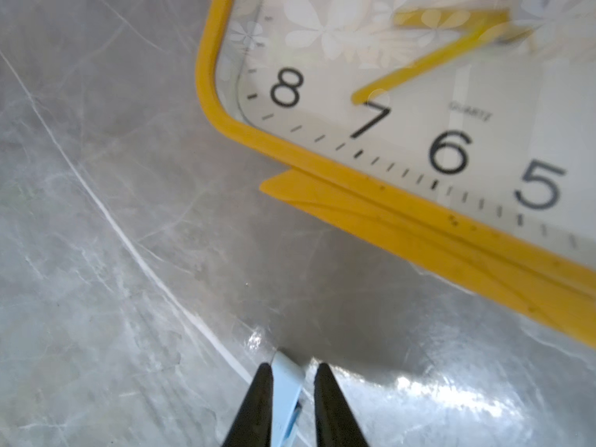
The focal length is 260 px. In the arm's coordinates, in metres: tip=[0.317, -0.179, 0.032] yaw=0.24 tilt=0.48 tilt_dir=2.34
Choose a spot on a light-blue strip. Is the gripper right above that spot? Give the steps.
Light-blue strip: pixel (285, 401)
Where the gripper would land: (305, 349)
Error right in the picture: about -0.008 m
Error up in the picture: about -0.021 m
Picture right, in the arm's axes = (cos(yaw), sin(yaw)) = (cos(0.24), sin(0.24)) = (0.971, 0.238)
Picture up, in the arm's axes = (-sin(yaw), cos(yaw)) = (-0.238, 0.971)
Move = error right * picture right + error up * picture up = -0.008 * (0.971, 0.238) + (-0.021) * (-0.238, 0.971) = (-0.003, -0.022) m
Goal = tip + move = (0.317, -0.179) + (-0.003, -0.022) = (0.314, -0.201) m
Distance to move = sqrt((-0.003)^2 + (-0.022)^2) = 0.022 m
Lined up (within 0.02 m)? 0.022 >= 0.02, so no
